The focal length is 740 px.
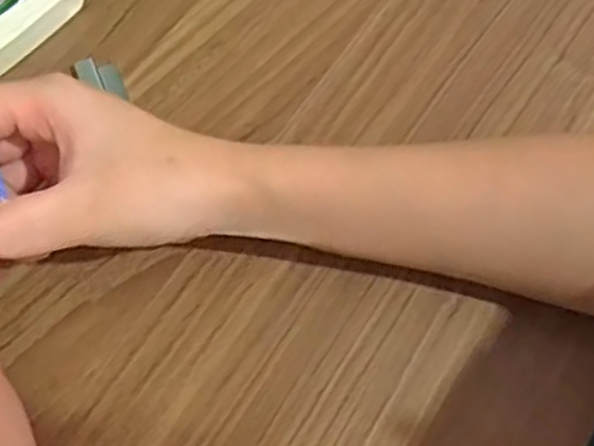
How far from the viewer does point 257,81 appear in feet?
1.214

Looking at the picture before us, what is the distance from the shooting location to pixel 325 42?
379 millimetres

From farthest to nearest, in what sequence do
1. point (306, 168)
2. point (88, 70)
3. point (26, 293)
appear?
point (88, 70), point (26, 293), point (306, 168)

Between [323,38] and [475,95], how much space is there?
82 mm

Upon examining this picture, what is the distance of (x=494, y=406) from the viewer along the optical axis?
0.317 meters

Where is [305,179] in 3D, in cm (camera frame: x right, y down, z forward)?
(0.3, -1.7, 29.2)

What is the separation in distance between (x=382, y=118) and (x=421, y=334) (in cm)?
10.8

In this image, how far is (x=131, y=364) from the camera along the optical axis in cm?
31.7

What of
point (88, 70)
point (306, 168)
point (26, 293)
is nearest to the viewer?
point (306, 168)

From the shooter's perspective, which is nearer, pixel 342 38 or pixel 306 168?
pixel 306 168

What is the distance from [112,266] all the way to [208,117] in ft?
0.286

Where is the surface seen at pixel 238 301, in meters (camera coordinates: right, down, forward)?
(-0.026, 0.034, 0.327)

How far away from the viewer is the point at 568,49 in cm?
38.6

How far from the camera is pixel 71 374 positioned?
315 millimetres

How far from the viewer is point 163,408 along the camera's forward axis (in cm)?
31.1

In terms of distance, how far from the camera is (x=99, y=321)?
1.059ft

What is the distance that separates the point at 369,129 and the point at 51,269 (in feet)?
0.536

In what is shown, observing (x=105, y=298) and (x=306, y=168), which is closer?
(x=306, y=168)

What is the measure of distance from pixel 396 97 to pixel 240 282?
123mm

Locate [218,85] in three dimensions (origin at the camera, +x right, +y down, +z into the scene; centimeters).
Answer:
(-3.9, -6.9, 36.7)

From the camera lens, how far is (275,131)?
0.362m

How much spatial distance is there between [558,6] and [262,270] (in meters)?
0.217
